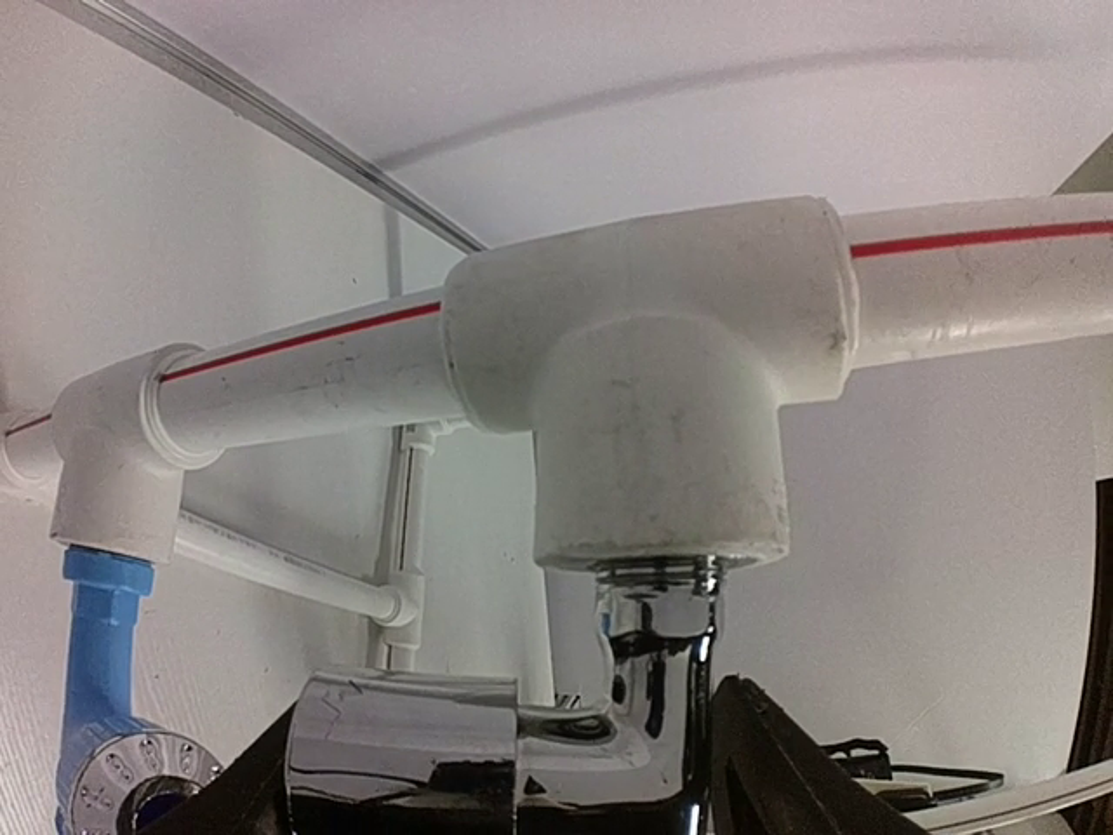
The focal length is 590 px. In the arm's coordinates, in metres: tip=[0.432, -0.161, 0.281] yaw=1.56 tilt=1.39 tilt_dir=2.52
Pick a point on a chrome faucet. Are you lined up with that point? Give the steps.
Chrome faucet: at (524, 750)
Spot straight below the gripper: (137, 660)
Error right in the picture ≈ -0.028 m, ignoring height (the point only appears right of the landing spot because of the viewpoint)
Error up in the picture ≈ -0.005 m
Picture right, in the arm's axes = (cos(yaw), sin(yaw)) = (cos(1.56), sin(1.56)) = (0.011, 1.000)
Picture up, in the arm's axes = (-sin(yaw), cos(yaw)) = (-1.000, 0.011)
Move = error right · picture right + error up · picture up = -0.028 · (0.011, 1.000) + (-0.005) · (-1.000, 0.011) = (0.005, -0.028) m
Goal = tip + move = (0.432, -0.161) + (0.005, -0.028) = (0.437, -0.189) m
Distance to move = √(0.005² + (-0.028)²) = 0.028 m
Lined up (within 0.02 m)? 0.028 ≥ 0.02, so no
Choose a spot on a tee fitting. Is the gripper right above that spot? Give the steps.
Tee fitting: at (653, 385)
Spot straight below the gripper: (137, 660)
Error right in the picture ≈ -0.034 m, ignoring height (the point only appears right of the landing spot because of the viewpoint)
Error up in the picture ≈ 0.040 m
Picture right, in the arm's axes = (cos(yaw), sin(yaw)) = (cos(1.56), sin(1.56)) = (0.011, 1.000)
Picture up, in the arm's axes = (-sin(yaw), cos(yaw)) = (-1.000, 0.011)
Move = error right · picture right + error up · picture up = -0.034 · (0.011, 1.000) + 0.040 · (-1.000, 0.011) = (-0.040, -0.034) m
Goal = tip + move = (0.432, -0.161) + (-0.040, -0.034) = (0.392, -0.195) m
Distance to move = √((-0.040)² + (-0.034)²) = 0.052 m
Lined up (within 0.02 m)? 0.052 ≥ 0.02, so no
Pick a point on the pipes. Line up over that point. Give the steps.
Pipes: at (315, 345)
Spot straight below the gripper: (137, 660)
Error right in the picture ≈ -0.028 m, ignoring height (the point only appears right of the landing spot because of the viewpoint)
Error up in the picture ≈ 0.065 m
Picture right, in the arm's axes = (cos(yaw), sin(yaw)) = (cos(1.56), sin(1.56)) = (0.011, 1.000)
Picture up, in the arm's axes = (-sin(yaw), cos(yaw)) = (-1.000, 0.011)
Move = error right · picture right + error up · picture up = -0.028 · (0.011, 1.000) + 0.065 · (-1.000, 0.011) = (-0.065, -0.027) m
Goal = tip + move = (0.432, -0.161) + (-0.065, -0.027) = (0.367, -0.188) m
Distance to move = √((-0.065)² + (-0.027)²) = 0.070 m
Lined up before the move (within 0.02 m)? 0.070 ≥ 0.02, so no
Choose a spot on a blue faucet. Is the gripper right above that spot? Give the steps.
Blue faucet: at (105, 681)
Spot straight below the gripper: (137, 660)
Error right in the picture ≈ -0.011 m
Error up in the picture ≈ -0.007 m
Picture right, in the arm's axes = (cos(yaw), sin(yaw)) = (cos(1.56), sin(1.56)) = (0.011, 1.000)
Picture up, in the arm's axes = (-sin(yaw), cos(yaw)) = (-1.000, 0.011)
Move = error right · picture right + error up · picture up = -0.011 · (0.011, 1.000) + (-0.007) · (-1.000, 0.011) = (0.007, -0.011) m
Goal = tip + move = (0.432, -0.161) + (0.007, -0.011) = (0.439, -0.172) m
Distance to move = √(0.007² + (-0.011)²) = 0.013 m
Lined up (within 0.02 m)? 0.013 < 0.02, so yes
